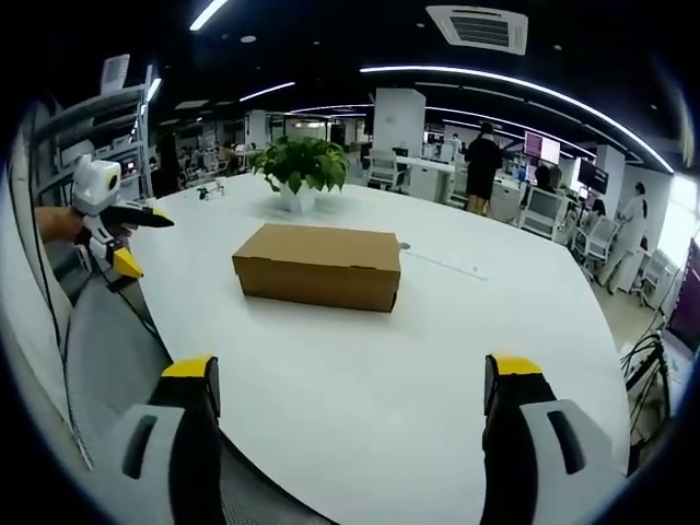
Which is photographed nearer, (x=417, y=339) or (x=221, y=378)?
(x=221, y=378)

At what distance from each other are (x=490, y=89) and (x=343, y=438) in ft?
18.79

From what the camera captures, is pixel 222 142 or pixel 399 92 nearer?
pixel 399 92

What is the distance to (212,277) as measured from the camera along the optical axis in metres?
0.47

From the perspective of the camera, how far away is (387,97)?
4.70 meters

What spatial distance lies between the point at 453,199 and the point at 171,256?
326.3 centimetres

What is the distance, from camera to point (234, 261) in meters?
0.39

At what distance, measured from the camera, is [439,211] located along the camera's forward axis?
0.96m

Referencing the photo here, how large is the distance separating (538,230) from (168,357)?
2.96 m

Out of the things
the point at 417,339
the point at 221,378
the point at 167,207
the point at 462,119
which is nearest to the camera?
the point at 221,378

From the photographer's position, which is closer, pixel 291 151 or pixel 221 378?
pixel 221 378

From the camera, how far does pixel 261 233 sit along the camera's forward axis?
0.46 m

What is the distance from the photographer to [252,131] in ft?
17.66

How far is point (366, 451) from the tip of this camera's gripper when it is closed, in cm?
17.4

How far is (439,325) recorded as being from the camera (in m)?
0.38

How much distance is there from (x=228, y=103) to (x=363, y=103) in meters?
3.88

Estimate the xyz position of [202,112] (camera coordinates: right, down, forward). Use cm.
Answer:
(-417.8, -414.0, 453.0)

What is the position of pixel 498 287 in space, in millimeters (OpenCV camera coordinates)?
(361, 71, 479)

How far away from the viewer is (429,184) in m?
3.04

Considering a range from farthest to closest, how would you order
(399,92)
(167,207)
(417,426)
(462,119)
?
(462,119)
(399,92)
(167,207)
(417,426)

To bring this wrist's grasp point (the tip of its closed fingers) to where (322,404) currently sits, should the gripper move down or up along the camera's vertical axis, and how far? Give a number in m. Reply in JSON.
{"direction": "down", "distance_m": 0.128}

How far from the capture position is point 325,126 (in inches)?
214.41

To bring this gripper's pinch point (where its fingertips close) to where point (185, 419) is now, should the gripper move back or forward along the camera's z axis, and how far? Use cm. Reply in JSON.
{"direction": "back", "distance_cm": 7.9}

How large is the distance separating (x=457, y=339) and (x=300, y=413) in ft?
0.90

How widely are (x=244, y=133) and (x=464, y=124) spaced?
6.11 m

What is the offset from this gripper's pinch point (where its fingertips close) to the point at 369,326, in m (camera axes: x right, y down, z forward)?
(0.020, 0.059, 0.248)

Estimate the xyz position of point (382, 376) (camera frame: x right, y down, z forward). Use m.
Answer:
(0.044, 0.164, 0.287)
